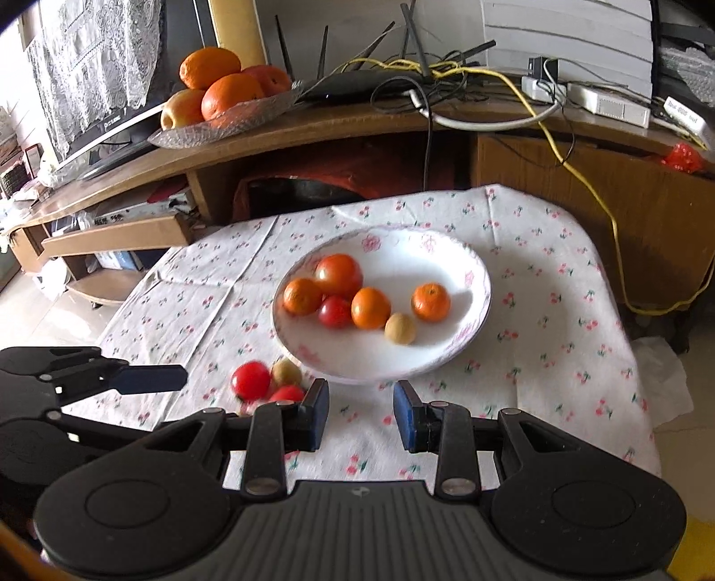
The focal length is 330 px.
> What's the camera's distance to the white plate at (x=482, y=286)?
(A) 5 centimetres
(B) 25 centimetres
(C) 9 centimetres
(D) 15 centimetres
(B) 25 centimetres
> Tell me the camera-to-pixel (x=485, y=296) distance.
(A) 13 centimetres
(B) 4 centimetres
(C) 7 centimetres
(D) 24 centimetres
(D) 24 centimetres
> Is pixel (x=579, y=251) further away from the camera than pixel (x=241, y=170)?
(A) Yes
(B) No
(B) No
